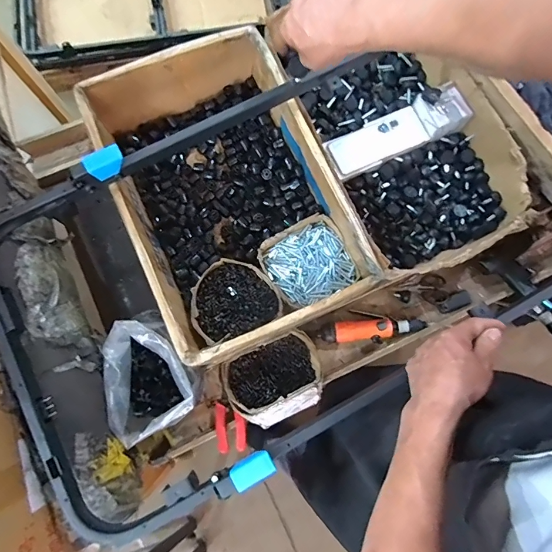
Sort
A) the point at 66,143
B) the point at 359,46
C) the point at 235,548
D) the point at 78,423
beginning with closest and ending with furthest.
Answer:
the point at 359,46 → the point at 78,423 → the point at 66,143 → the point at 235,548

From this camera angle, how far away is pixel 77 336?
0.60 metres

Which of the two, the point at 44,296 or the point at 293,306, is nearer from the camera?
the point at 44,296

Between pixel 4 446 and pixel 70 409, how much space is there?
88 mm

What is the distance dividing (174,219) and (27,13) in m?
1.38

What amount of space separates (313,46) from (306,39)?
1.4cm

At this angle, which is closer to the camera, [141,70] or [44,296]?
[44,296]

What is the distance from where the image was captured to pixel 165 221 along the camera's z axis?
30.41 inches

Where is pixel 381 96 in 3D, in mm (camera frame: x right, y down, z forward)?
(236, -400, 842)

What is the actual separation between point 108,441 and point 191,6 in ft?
5.70

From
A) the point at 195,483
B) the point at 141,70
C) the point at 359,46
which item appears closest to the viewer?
the point at 359,46

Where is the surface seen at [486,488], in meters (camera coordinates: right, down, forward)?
(0.186, 0.187, 0.336)

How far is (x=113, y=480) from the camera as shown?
1.839 feet

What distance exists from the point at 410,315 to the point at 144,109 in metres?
0.69

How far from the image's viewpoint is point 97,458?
1.815 ft

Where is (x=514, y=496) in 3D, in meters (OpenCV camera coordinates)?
(0.201, 0.186, 0.321)

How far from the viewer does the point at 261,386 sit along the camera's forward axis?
719 millimetres

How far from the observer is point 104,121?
73.8cm

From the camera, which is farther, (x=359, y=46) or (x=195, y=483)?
(x=195, y=483)

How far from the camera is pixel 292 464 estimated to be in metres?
1.11

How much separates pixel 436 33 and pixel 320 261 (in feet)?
1.33

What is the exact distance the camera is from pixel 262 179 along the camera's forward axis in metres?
0.78

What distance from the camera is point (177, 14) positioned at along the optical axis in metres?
1.60
